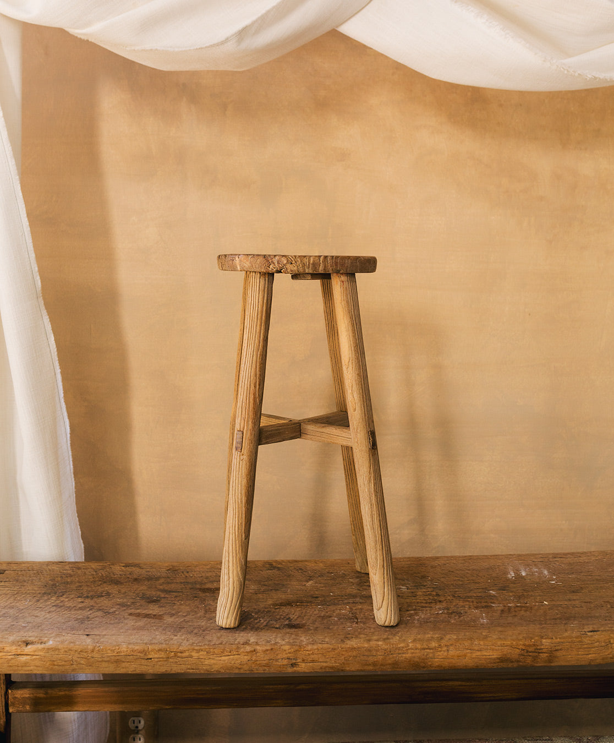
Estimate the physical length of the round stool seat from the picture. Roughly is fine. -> 0.3 m
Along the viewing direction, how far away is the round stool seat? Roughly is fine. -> 1.6 m
